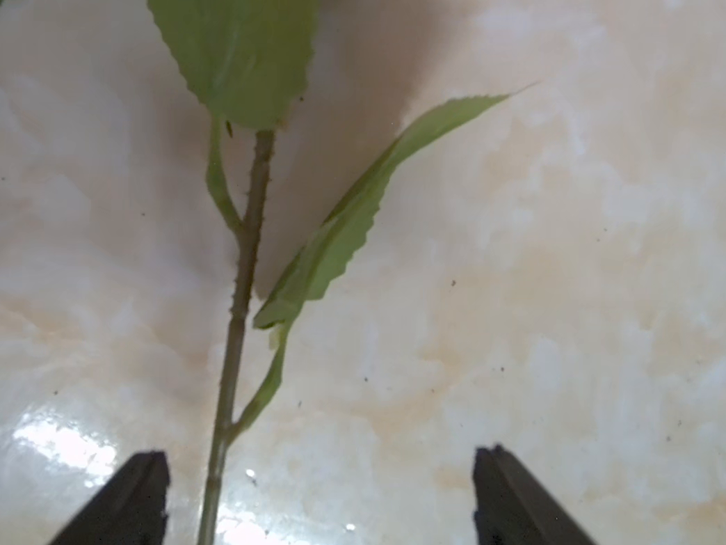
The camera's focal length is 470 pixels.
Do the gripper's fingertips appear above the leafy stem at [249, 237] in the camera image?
no

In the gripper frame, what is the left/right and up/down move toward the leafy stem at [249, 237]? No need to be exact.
2 centimetres to the left, then 2 centimetres up

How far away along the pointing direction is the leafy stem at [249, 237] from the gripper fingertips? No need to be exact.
6 centimetres

